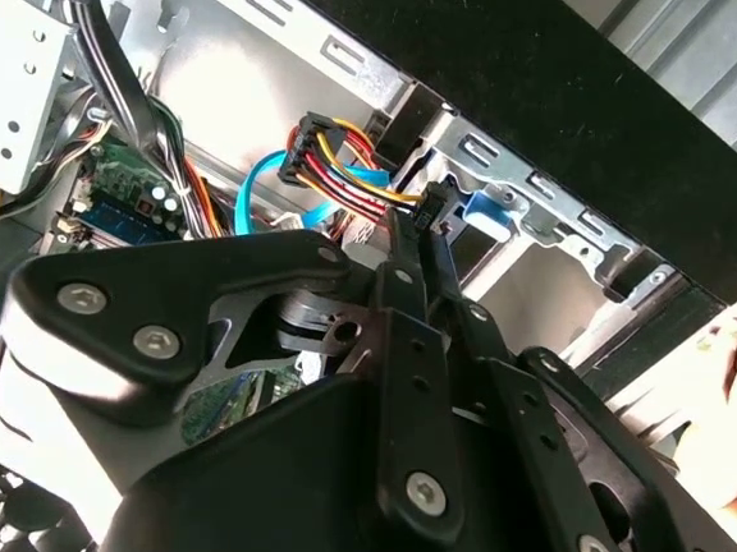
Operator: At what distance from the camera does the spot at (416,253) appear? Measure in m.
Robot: Its depth is about 0.138 m.
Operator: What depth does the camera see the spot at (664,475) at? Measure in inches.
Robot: Roughly 3.7 in from the viewpoint.
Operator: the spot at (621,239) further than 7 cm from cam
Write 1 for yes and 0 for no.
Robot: 1
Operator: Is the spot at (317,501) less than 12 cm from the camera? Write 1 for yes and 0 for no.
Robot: 1
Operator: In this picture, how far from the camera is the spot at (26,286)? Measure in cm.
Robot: 7.0 cm, roughly.
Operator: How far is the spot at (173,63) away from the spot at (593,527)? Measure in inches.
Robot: Just about 12.4 in.
